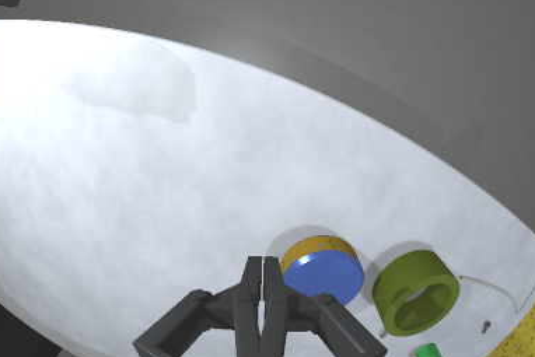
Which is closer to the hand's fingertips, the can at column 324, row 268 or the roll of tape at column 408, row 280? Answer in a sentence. The can sits closer.
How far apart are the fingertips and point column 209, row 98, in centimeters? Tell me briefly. Roughly 15.4 centimeters.
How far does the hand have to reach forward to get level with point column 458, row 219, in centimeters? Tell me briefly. About 12.7 centimeters, forward only.
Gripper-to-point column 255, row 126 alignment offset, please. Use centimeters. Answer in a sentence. That's 0.9 centimeters to the left and 4.1 centimeters up.
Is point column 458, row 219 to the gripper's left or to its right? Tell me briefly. Looks like right.
